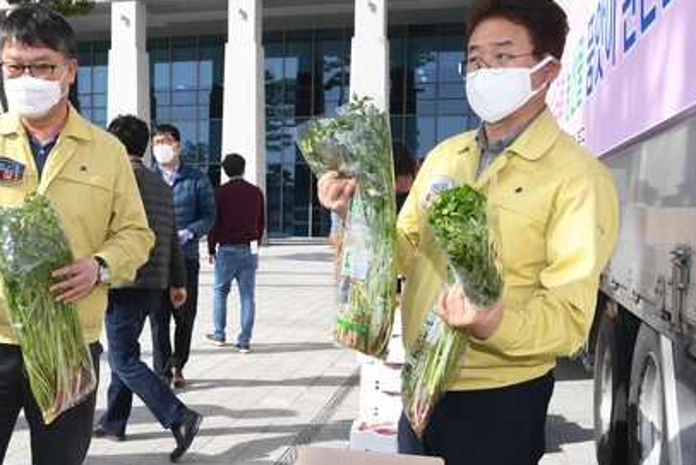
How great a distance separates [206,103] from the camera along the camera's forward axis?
31840 millimetres

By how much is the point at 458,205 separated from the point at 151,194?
14.9ft

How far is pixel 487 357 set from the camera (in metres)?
2.43

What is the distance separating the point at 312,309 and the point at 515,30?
37.4 ft

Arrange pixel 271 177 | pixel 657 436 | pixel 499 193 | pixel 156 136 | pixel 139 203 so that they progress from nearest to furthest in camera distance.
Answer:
pixel 499 193, pixel 139 203, pixel 657 436, pixel 156 136, pixel 271 177

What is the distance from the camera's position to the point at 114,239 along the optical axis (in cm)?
308

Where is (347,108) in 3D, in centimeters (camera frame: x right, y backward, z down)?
(-1, -252, -34)

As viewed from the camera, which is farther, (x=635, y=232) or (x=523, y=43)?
(x=635, y=232)

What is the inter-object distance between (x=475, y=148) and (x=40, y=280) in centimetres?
135

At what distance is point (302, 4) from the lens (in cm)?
3041

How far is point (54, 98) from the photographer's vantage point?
9.67 ft

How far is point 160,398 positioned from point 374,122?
11.7 feet

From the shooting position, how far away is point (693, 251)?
316 cm

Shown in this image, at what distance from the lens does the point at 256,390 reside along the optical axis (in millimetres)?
7680

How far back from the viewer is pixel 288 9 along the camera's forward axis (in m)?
30.7

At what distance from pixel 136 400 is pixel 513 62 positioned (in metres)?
5.45

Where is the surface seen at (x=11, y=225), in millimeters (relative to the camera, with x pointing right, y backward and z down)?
(-971, -2473, -23)

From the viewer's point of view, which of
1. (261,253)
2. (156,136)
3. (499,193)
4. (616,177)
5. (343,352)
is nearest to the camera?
(499,193)

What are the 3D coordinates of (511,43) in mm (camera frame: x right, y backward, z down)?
(441, -2525, -512)

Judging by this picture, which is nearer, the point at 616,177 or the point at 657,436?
the point at 657,436

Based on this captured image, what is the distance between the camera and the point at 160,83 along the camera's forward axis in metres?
32.4

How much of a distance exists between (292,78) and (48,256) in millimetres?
29440

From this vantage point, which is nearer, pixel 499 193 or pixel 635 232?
pixel 499 193
